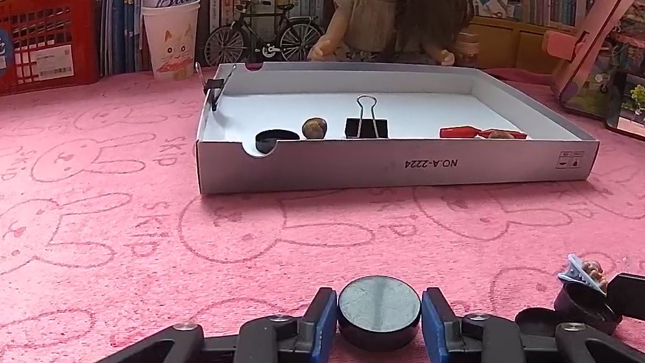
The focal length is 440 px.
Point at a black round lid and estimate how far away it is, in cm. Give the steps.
Location: (379, 311)
Endpoints: (379, 275), (379, 351)
Size in pixels = 351 − 275 = 76 px
True size ≈ 3.0 cm
Distance = focal length × true size / size in pixels = 440 × 3.0 / 76 = 17.4 cm
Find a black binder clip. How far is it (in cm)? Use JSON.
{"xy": [360, 127], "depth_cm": 34.2}
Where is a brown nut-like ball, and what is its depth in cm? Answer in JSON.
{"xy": [315, 127], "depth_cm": 32.6}
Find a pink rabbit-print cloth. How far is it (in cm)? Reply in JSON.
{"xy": [69, 235], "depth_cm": 20.0}
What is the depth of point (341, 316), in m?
0.156
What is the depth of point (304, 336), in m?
0.105
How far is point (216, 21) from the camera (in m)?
0.547
